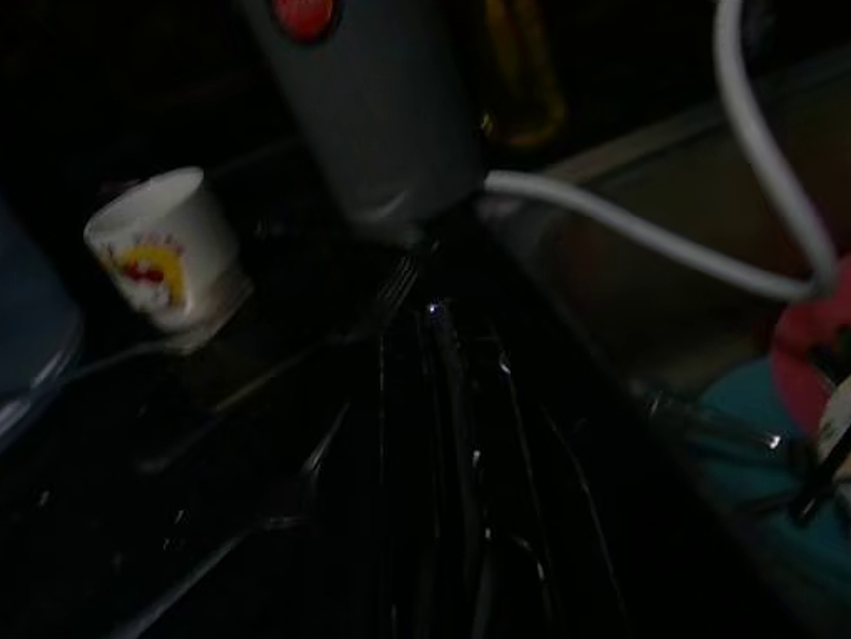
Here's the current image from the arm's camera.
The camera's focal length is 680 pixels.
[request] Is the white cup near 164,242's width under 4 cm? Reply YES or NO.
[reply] NO.
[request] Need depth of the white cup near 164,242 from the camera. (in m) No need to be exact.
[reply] 0.42
